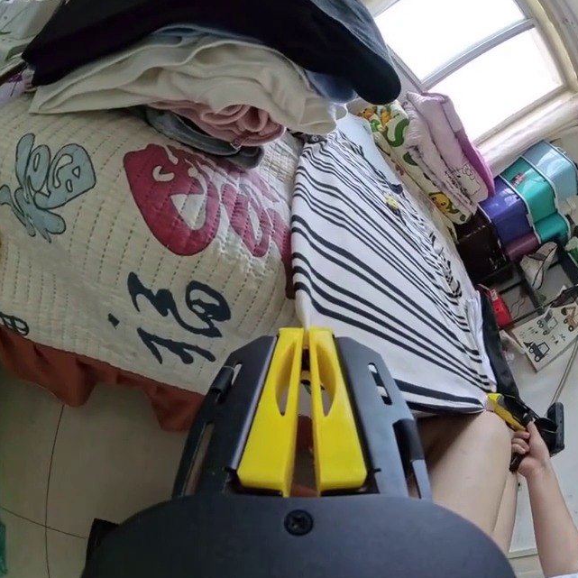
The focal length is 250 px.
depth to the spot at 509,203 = 59.5 in
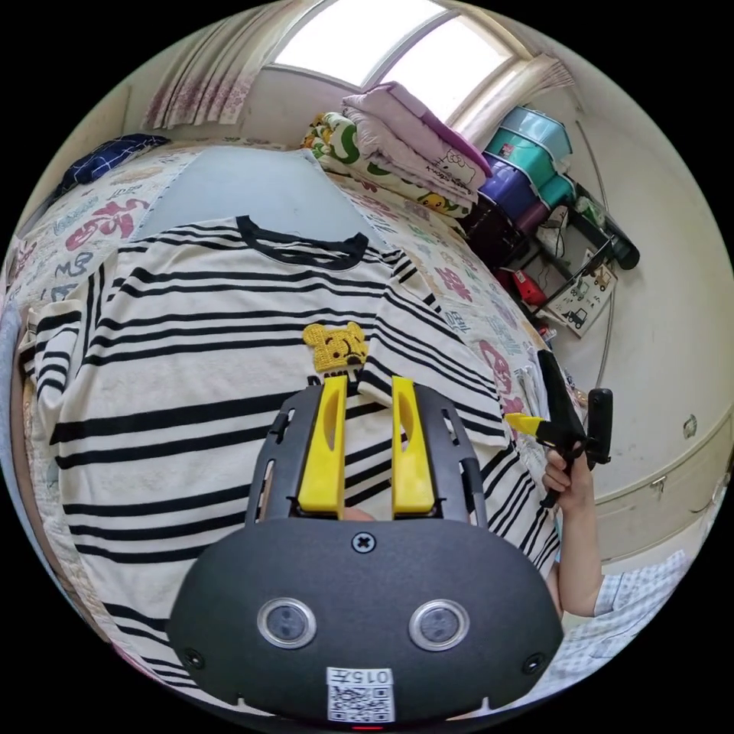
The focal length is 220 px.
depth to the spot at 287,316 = 8.0 in
